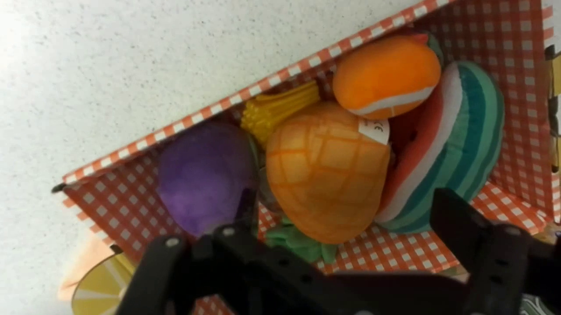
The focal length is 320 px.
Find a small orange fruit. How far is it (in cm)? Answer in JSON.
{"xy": [385, 74], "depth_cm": 16.9}
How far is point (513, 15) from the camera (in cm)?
16.8
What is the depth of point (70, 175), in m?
0.167
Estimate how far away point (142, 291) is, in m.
0.087
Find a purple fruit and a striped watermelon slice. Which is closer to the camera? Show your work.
Purple fruit: at (204, 179), depth ≈ 20.5 cm
Striped watermelon slice: at (466, 149), depth ≈ 18.3 cm
Compare the depths: 18.3 < 20.5
Closer: striped watermelon slice
